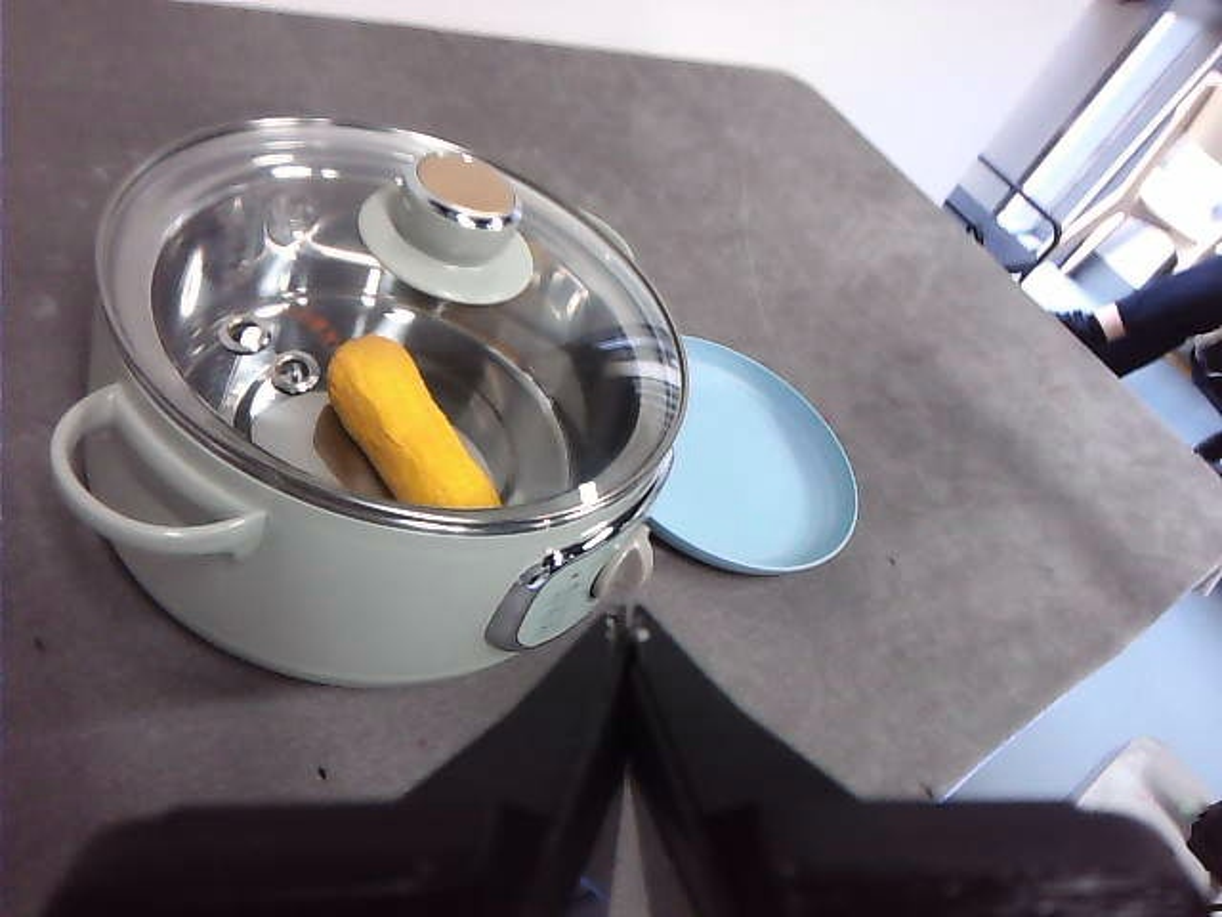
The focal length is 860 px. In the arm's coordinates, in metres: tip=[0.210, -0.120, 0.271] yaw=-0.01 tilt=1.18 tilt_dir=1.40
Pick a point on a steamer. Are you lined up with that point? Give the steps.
Steamer: pixel (344, 575)
Spot straight below the gripper: below the image
Error right in the image ≈ -0.045 m
Error up in the image ≈ 0.114 m
Image right, in the arm's axes = (cos(yaw), sin(yaw)) = (cos(-0.01), sin(-0.01)) = (1.000, -0.010)
Image up, in the arm's axes = (-sin(yaw), cos(yaw)) = (0.010, 1.000)
Move = error right * image right + error up * image up = -0.045 * (1.000, -0.010) + 0.114 * (0.010, 1.000) = (-0.044, 0.114) m
Target = tip + move = (0.210, -0.120) + (-0.044, 0.114) = (0.166, -0.006) m
Distance to move = sqrt((-0.044)^2 + 0.114^2) = 0.122 m
Lined up (within 0.02 m)? 0.122 >= 0.02, so no
